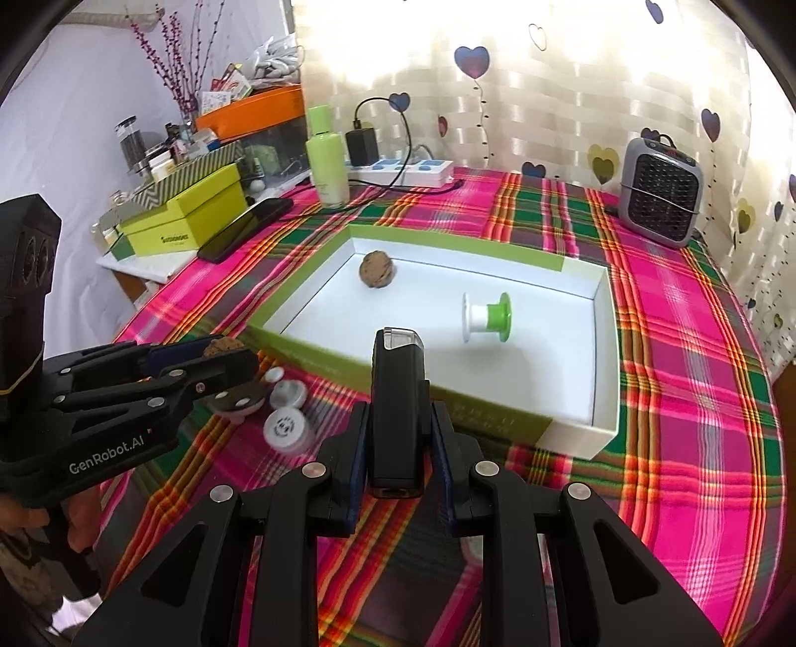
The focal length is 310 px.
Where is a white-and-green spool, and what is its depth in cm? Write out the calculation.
Pixel: (485, 315)
Edge pixels: (461, 317), (511, 317)
Size in pixels = 511 − 461 = 50 px
Actual size ≈ 3.2 cm
Depth = focal length × actual size / size in pixels = 310 × 3.2 / 50 = 19.8 cm
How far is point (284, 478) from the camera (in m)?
0.072
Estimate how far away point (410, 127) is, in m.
0.514
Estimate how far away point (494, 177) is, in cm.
43.6
